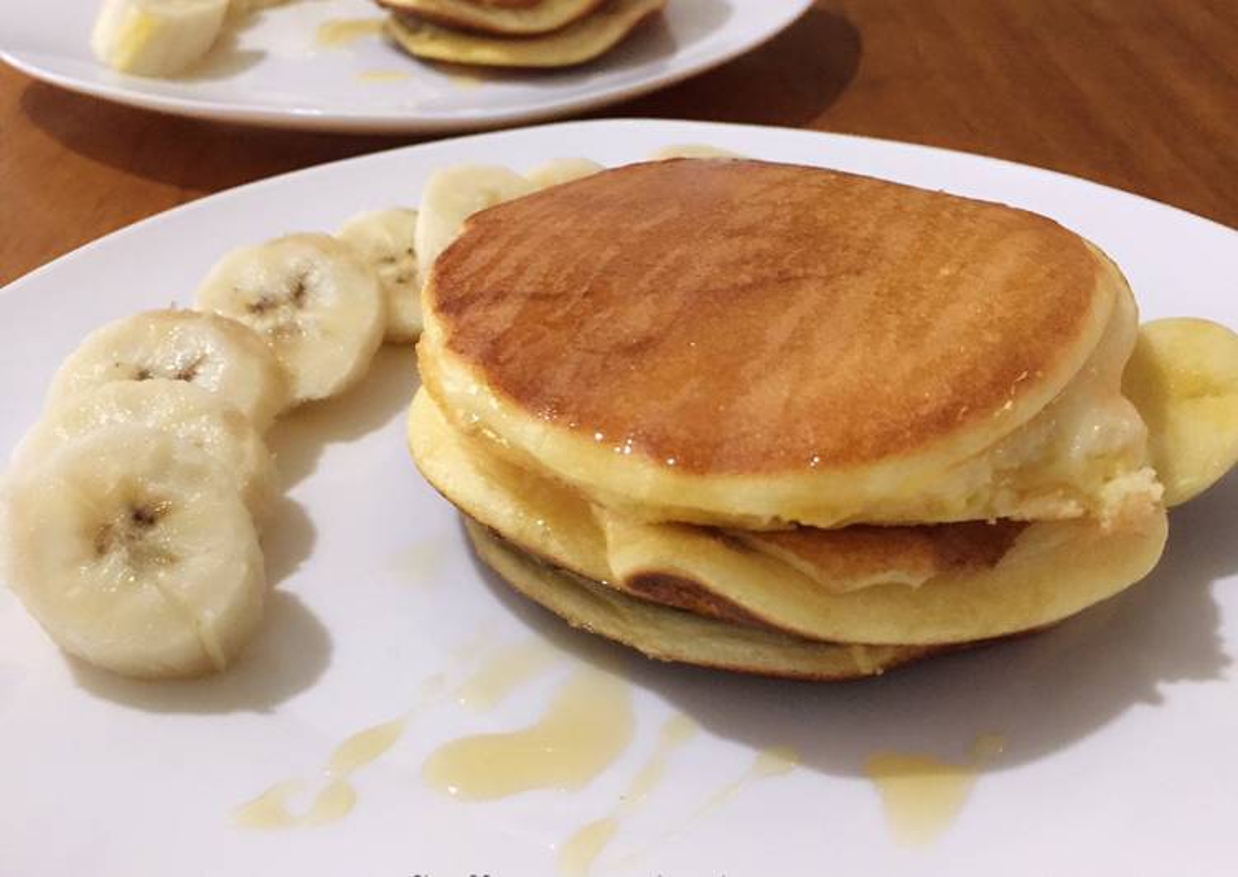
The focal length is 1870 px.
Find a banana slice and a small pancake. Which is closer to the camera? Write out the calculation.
Banana slice: at (172, 419), depth ≈ 26.3 cm
Small pancake: at (778, 587), depth ≈ 22.6 cm
Comparison: 22.6 < 26.3
Answer: small pancake
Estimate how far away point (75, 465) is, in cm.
24.0
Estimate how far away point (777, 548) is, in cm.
22.5
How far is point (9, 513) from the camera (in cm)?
23.4
